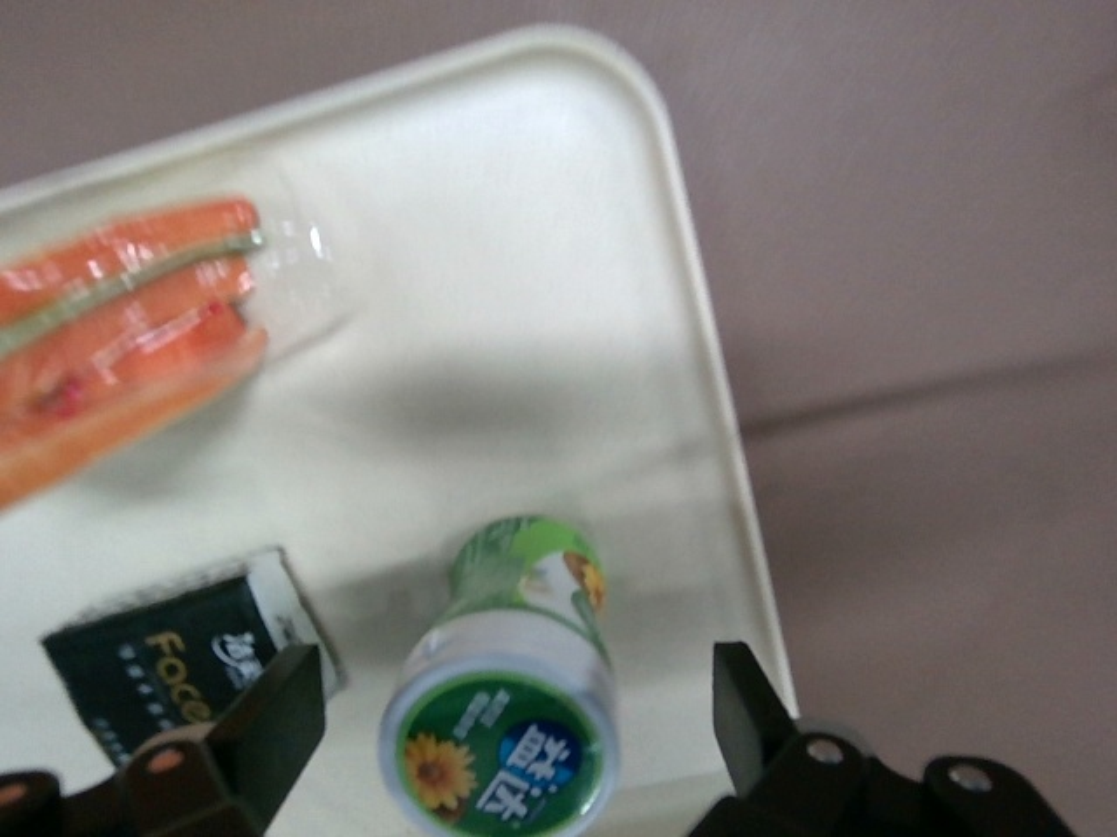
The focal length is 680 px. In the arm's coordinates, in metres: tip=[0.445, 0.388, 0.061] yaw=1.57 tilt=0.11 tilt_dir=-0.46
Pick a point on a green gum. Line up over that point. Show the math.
Green gum: at (505, 733)
Spot straight below the gripper: (523, 650)
Offset right in the image ≈ -0.003 m
Offset up in the image ≈ -0.011 m
Image right, in the arm's axes = (cos(yaw), sin(yaw)) = (cos(1.57), sin(1.57)) = (0.001, 1.000)
Image up, in the arm's axes = (-sin(yaw), cos(yaw)) = (-1.000, 0.001)
Move = offset right × image right + offset up × image up = -0.003 × (0.001, 1.000) + (-0.011) × (-1.000, 0.001) = (0.011, -0.003) m
New position = tip + move = (0.445, 0.388) + (0.011, -0.003) = (0.456, 0.385) m
Length of the move = √(0.011² + (-0.003)²) = 0.011 m
Already lined up (within 0.02 m)? 0.011 < 0.02, so yes
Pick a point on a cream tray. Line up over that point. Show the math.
Cream tray: at (522, 260)
Spot straight below the gripper: (523, 650)
Offset right in the image ≈ -0.004 m
Offset up in the image ≈ 0.088 m
Image right, in the arm's axes = (cos(yaw), sin(yaw)) = (cos(1.57), sin(1.57)) = (0.001, 1.000)
Image up, in the arm's axes = (-sin(yaw), cos(yaw)) = (-1.000, 0.001)
Move = offset right × image right + offset up × image up = -0.004 × (0.001, 1.000) + 0.088 × (-1.000, 0.001) = (-0.088, -0.004) m
New position = tip + move = (0.445, 0.388) + (-0.088, -0.004) = (0.357, 0.384) m
Length of the move = √((-0.088)² + (-0.004)²) = 0.088 m
Already lined up (within 0.02 m)? 0.088 ≥ 0.02, so no
